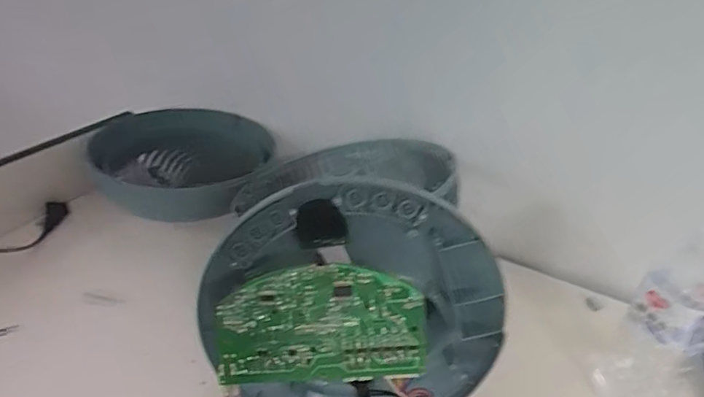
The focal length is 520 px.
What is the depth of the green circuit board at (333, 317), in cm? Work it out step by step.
Edge pixels: (215, 325), (425, 319)
Real size ~ 14.8 cm
Size in the image = sqrt((425 - 215)**2 + (325 - 319)**2) = 210 px
Depth = focal length * real size / size in the image = 520 * 14.8 / 210 = 36.6 cm
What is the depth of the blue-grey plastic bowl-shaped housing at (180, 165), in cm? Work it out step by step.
Edge pixels: (87, 156), (274, 156)
Real size ~ 28.8 cm
Size in the image = 274 - 87 = 187 px
Depth = focal length * real size / size in the image = 520 * 28.8 / 187 = 80.1 cm
